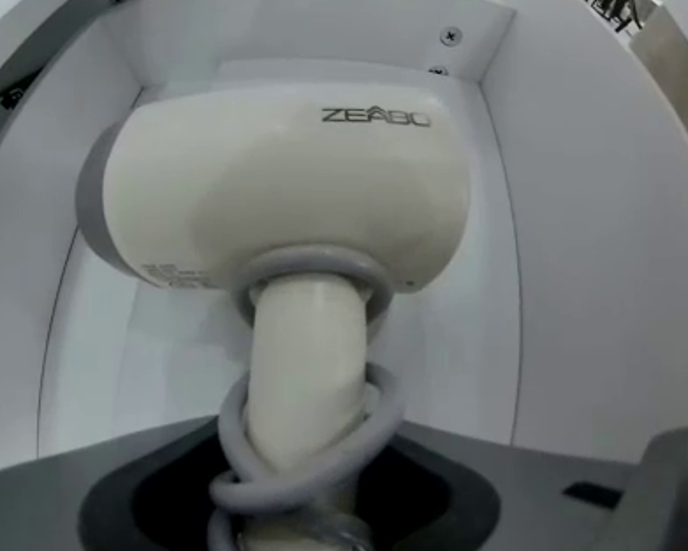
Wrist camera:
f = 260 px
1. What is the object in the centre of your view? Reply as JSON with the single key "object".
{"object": "hair dryer"}
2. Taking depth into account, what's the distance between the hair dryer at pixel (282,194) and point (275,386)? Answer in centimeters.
5.4 centimeters
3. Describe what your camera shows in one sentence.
A white hair dryer with its grey cord wrapped around the handle is seen up close in front of white panels, with dark grey gripper parts along the bottom edge.
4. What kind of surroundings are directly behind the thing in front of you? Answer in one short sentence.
Plain white panels are directly behind it.
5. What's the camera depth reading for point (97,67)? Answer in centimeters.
11.6 centimeters
